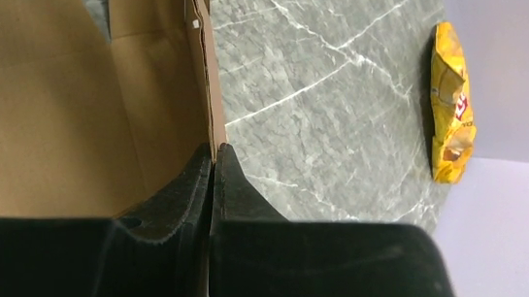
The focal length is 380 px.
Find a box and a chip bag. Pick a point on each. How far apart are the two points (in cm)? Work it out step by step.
Box: at (43, 119), depth ≈ 20.1 cm
Chip bag: at (452, 115), depth ≈ 50.5 cm
Offset across the image ≈ 39.7 cm
Depth offset = 50.5 - 20.1 = 30.4 cm
Distance = √(offset across the image² + depth offset²) = √(39.7² + 30.4²) = 50.0 cm
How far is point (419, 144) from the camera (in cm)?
56.1
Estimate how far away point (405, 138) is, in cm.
52.4
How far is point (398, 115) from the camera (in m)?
0.506
